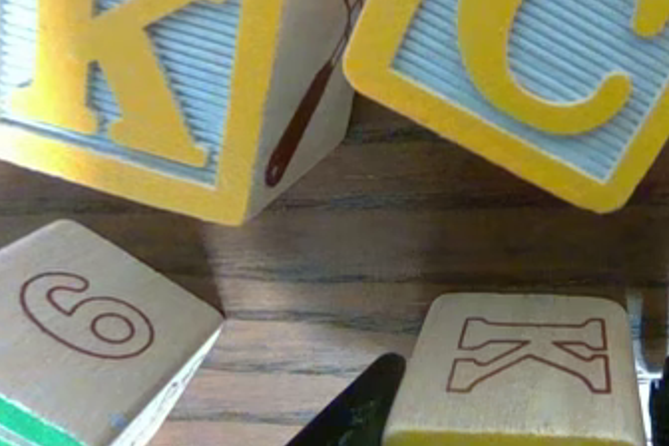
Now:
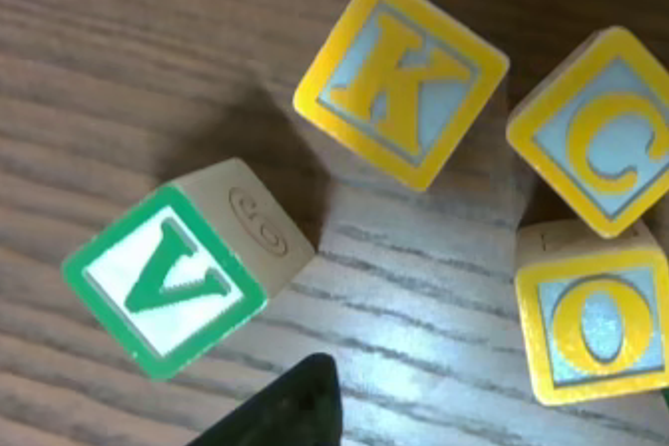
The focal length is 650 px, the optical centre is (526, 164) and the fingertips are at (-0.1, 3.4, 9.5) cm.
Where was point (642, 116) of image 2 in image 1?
out of view
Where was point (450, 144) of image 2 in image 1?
[249, 129]
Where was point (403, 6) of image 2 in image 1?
out of view
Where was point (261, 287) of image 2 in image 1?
[77, 437]
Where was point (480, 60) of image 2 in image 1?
out of view
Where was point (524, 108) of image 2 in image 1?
[360, 11]
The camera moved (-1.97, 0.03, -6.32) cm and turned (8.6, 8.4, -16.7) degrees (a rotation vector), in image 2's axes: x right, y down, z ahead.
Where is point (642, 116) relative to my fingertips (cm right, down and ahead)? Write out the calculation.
Same point in image 1: out of view, so can't triangulate
Depth ≈ 12.0 cm
Right of the camera = (x - centre x) * depth / focal length = (642 - 526) * 12.0 / 650 = 2.1 cm
Down from the camera = (y - centre y) * depth / focal length = (116 - 164) * 12.0 / 650 = -0.9 cm
From the fingertips = (right, down, depth) - fingertips = (2.1, -0.9, 12.0) - (-0.1, 3.4, 9.5) = (2.2, -4.3, 2.5) cm
Would the fingertips close on that exact spot? no
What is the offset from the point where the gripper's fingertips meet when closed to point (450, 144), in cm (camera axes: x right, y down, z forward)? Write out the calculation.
Same point in image 1: (249, 129)
Lens distortion: small
Corrected for the turn = (249, 129) rotated by (-8.6, -8.4, 16.7) degrees = (141, 128)
Parallax in x = 141 - 450 = -309 px
Pixels from centre = 141 - 526 = -385 px
Depth = (focal length * move right - pixels from centre * move ahead) / parallax = (650 * (-1.97) - (-385) * (-6.32)) / (-309) = (-1280.5 - 2433.2) / (-309) = -3713.7 / (-309) = 12.0 cm
Right of the camera = (x - centre x) * depth / focal length = (450 - 526) * 12.0 / 650 = -1.4 cm
Down from the camera = (y - centre y) * depth / focal length = (144 - 164) * 12.0 / 650 = -0.4 cm
From the fingertips = (right, down, depth) - fingertips = (-1.4, -0.4, 12.0) - (-0.1, 3.4, 9.5) = (-1.3, -3.8, 2.5) cm
Would the fingertips close on that exact spot? no
